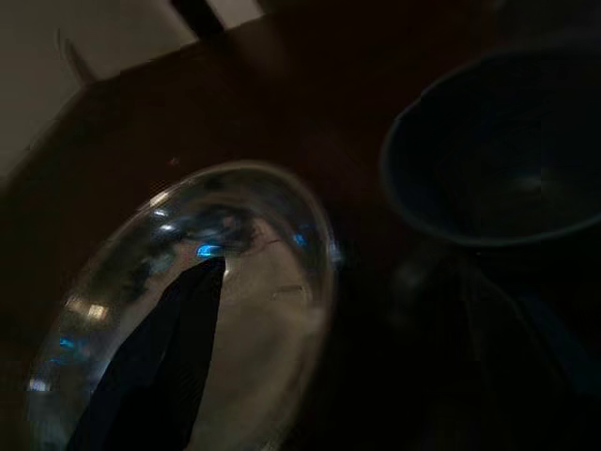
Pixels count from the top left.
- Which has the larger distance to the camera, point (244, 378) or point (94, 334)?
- Point (94, 334).
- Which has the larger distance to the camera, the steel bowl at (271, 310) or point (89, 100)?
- Point (89, 100).
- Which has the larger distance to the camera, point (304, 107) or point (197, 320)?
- Point (304, 107).
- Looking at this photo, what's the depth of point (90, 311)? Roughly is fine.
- 25 cm.
